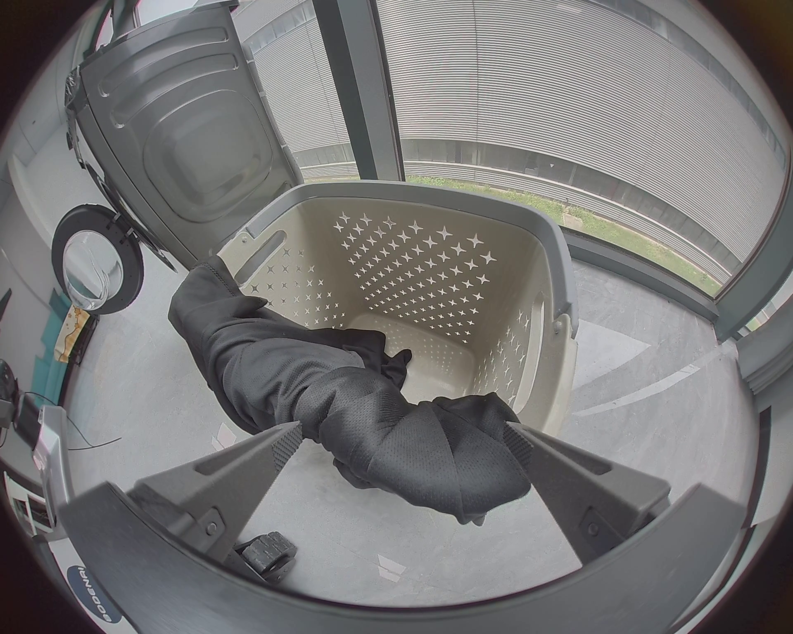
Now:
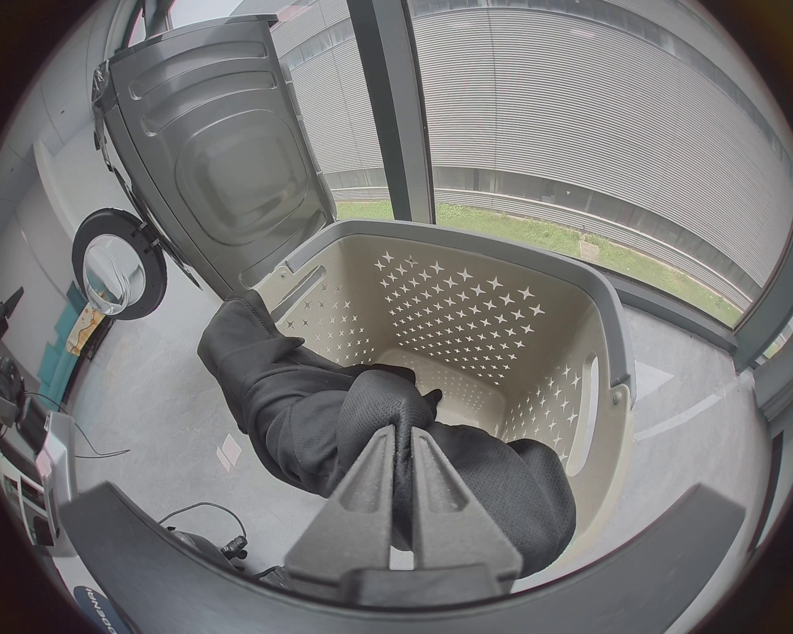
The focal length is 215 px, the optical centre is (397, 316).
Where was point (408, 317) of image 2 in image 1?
[373, 278]
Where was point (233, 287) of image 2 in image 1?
[202, 260]
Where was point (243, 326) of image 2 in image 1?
[207, 288]
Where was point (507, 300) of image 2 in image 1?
[458, 249]
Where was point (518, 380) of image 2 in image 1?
[482, 335]
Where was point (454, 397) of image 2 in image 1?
[425, 357]
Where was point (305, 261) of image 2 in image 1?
[265, 226]
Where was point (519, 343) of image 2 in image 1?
[478, 295]
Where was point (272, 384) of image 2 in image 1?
[228, 333]
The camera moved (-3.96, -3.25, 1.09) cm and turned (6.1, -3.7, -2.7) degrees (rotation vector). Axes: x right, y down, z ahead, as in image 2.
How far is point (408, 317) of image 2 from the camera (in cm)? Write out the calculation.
In image 1: (373, 278)
Lens distortion: small
Corrected for the turn = (373, 278) rotated by (-6.1, 3.7, 2.7) degrees = (388, 301)
Shift in x = 388 - 408 = -20 px
Pixels from centre = 388 - 397 = -9 px
Depth = (focal length * move right - pixels from centre * move ahead) / shift = (215 * (-3.96) - (-9) * 1.09) / (-20) = (-851.4 - (-9.81)) / (-20) = -841.59 / (-20) = 42.1 cm
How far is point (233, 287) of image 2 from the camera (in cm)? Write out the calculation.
In image 1: (202, 260)
Lens distortion: too large to triangulate
Estimated depth: about 39.3 cm
